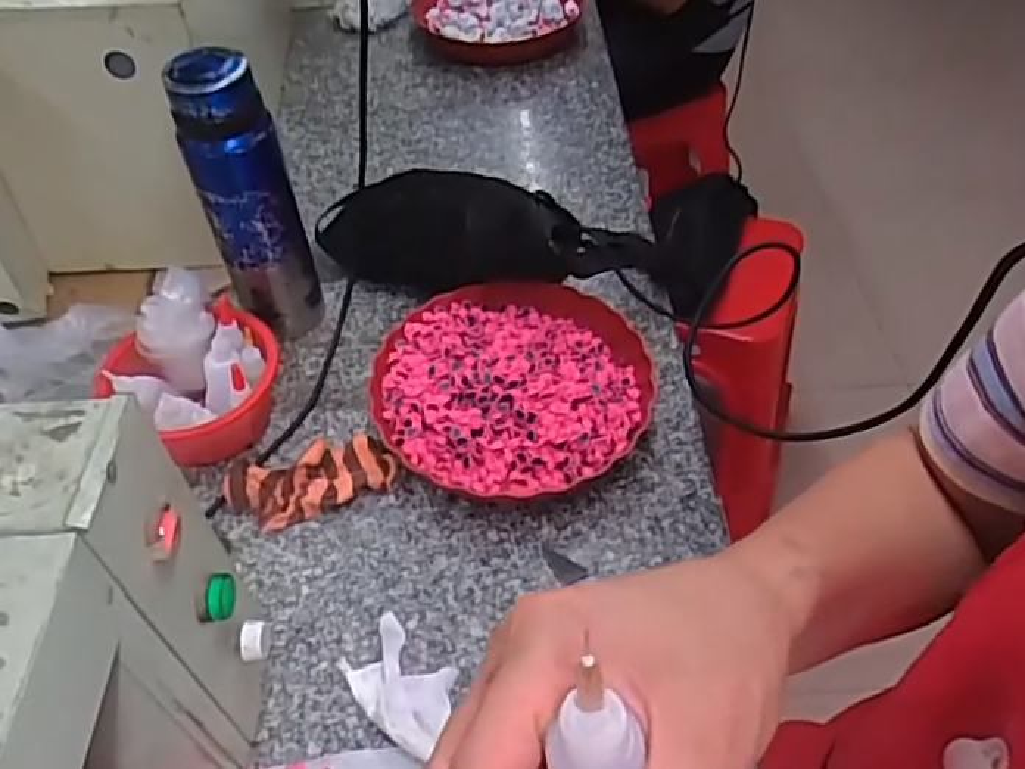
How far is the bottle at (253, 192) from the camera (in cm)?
76.9
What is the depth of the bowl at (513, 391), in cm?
76.4
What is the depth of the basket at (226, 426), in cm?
73.3
